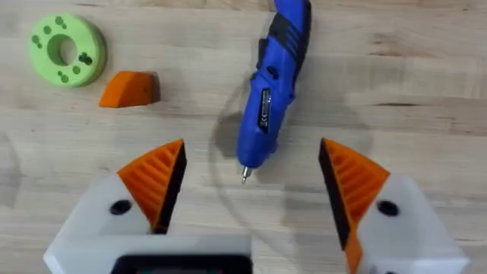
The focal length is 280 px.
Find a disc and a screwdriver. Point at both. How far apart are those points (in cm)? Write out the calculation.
Disc: at (68, 50), depth ≈ 35.7 cm
Screwdriver: at (271, 84), depth ≈ 31.0 cm
Offset in the image plane ≈ 26.2 cm
Depth offset = 35.7 - 31.0 = 4.7 cm
Distance = sqrt(offset in the image plane^2 + depth offset^2) = sqrt(26.2^2 + 4.7^2) = 26.6 cm
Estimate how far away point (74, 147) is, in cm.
37.6
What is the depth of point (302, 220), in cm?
37.3
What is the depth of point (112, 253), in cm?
9.8
